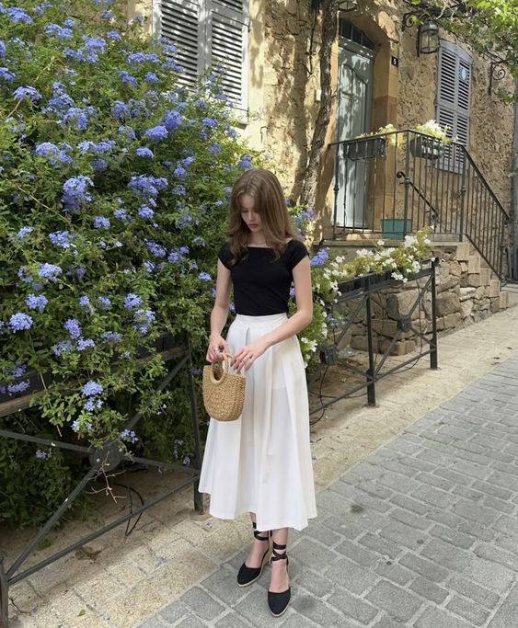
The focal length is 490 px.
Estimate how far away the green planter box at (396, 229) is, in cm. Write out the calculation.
Endpoints: (381, 228), (411, 228)
True span ≈ 37.8 cm
Span in the image = 411 - 381 = 30 px
Distance = focal length × true span / span in the image = 490 × 37.8 / 30 = 617.4 cm
